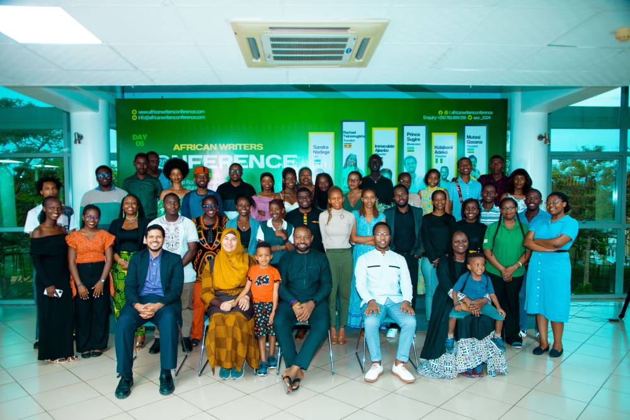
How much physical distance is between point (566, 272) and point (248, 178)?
15.6ft

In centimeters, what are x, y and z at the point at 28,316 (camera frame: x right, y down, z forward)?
(-413, 154, 602)

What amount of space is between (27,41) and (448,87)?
21.6 feet

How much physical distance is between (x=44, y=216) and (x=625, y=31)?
552 centimetres

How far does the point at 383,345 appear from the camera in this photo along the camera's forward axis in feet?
15.2

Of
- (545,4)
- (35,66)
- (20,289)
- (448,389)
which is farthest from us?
(20,289)

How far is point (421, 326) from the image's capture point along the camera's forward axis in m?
5.17

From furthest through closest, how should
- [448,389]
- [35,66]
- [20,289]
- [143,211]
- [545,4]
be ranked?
1. [20,289]
2. [143,211]
3. [35,66]
4. [448,389]
5. [545,4]

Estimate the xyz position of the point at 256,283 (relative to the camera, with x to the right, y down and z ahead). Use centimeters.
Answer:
(-55, 69, 394)

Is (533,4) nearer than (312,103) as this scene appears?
Yes

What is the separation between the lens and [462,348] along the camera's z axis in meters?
3.73

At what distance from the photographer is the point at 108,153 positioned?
22.9ft

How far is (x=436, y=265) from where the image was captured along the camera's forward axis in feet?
15.4

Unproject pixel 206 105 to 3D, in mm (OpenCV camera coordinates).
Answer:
(-1818, -1765, 7027)

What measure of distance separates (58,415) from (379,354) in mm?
2583

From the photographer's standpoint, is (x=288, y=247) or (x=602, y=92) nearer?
(x=288, y=247)

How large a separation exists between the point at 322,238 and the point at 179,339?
183cm

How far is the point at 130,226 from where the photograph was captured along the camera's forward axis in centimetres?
438

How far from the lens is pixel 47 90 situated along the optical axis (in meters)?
5.55

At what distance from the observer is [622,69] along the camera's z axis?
436 centimetres

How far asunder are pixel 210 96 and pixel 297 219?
399 cm

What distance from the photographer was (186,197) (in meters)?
5.20

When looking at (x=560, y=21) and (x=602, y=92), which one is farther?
(x=602, y=92)
